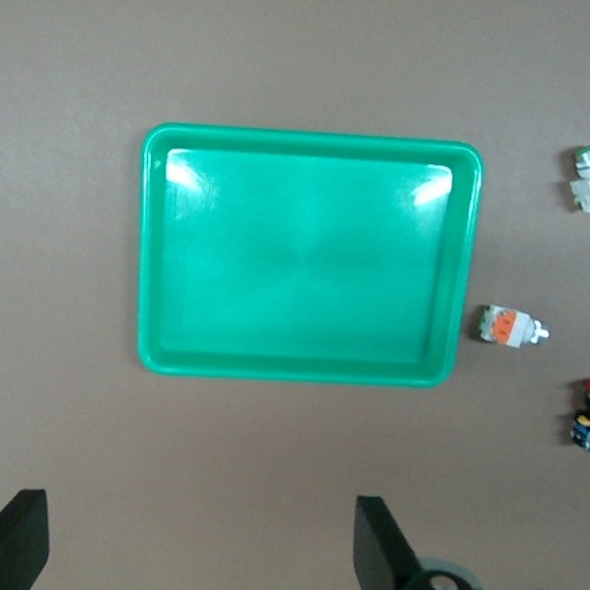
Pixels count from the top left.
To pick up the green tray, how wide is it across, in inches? 13.3 inches
